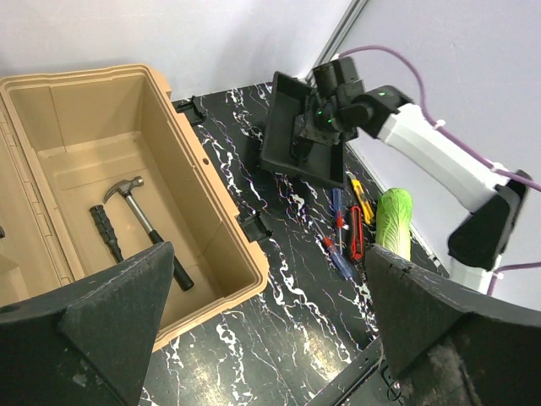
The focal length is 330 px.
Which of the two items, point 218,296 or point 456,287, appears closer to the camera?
point 456,287

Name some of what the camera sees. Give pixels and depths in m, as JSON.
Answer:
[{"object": "green vegetable", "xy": [393, 222], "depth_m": 0.778}, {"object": "hammer", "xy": [135, 207], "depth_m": 0.623}, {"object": "black tray", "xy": [287, 144], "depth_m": 0.793}]

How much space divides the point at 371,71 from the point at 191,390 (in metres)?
0.860

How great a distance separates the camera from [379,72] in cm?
87.8

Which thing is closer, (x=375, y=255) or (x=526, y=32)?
(x=375, y=255)

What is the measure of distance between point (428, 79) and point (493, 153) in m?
0.229

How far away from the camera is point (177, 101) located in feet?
2.618

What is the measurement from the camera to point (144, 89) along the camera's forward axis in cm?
60.1

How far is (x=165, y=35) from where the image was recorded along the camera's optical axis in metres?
0.616

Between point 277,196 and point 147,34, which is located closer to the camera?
point 147,34

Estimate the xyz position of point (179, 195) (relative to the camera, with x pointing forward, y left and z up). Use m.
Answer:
(0.631, 0.176, 0.020)

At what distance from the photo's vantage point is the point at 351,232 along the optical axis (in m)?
0.798

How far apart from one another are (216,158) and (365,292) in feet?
1.499

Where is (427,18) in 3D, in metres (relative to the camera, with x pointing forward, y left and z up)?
(0.740, -0.353, 0.427)

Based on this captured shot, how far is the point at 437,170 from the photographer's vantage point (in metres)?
0.476

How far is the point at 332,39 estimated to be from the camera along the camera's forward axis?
92.7 cm

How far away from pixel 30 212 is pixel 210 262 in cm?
29.8

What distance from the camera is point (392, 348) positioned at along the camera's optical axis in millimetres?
113
